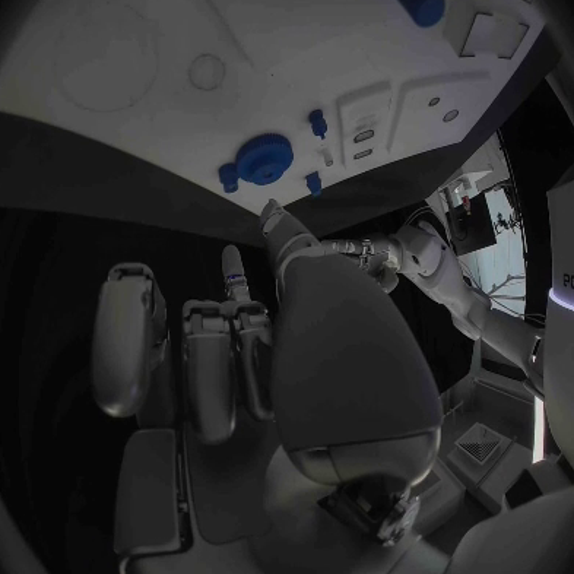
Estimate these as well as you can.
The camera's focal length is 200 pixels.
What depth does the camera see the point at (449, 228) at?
About 1.292 metres.
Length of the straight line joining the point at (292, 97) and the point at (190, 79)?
About 0.076 metres.
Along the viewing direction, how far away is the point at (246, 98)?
About 0.113 metres.
